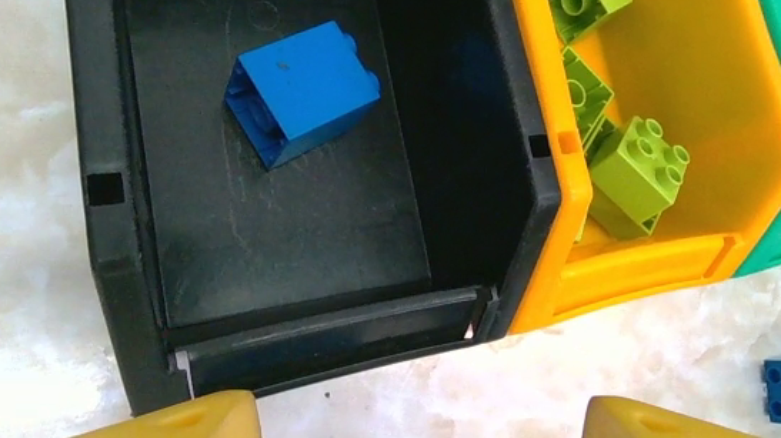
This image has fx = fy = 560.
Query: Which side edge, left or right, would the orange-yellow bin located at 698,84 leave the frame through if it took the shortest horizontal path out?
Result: Right
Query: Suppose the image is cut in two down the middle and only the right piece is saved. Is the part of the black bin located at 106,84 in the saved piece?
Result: No
